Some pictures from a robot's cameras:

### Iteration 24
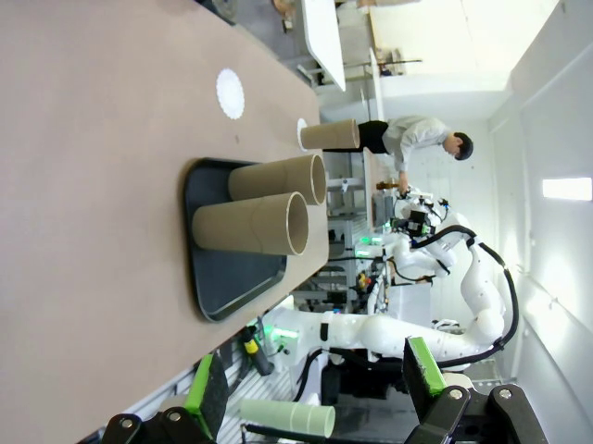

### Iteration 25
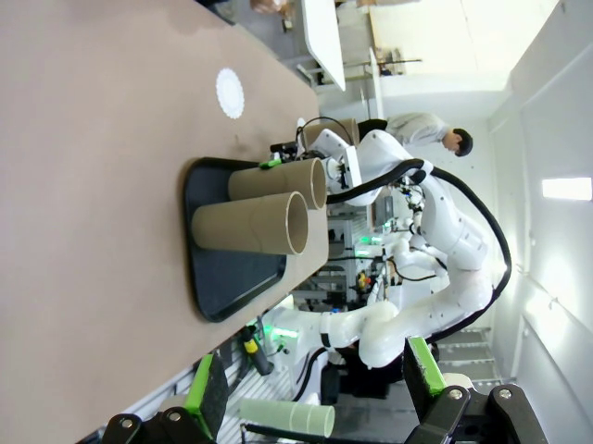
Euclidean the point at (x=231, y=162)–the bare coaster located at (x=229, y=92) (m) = 0.14
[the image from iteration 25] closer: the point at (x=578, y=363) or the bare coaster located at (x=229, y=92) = bare coaster located at (x=229, y=92)
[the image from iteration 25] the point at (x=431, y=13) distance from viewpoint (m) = 3.28
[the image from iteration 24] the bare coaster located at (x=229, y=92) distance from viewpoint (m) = 0.58
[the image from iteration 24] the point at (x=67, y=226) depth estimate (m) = 0.28
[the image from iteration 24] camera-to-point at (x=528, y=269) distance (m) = 3.40
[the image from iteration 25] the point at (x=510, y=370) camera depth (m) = 3.61
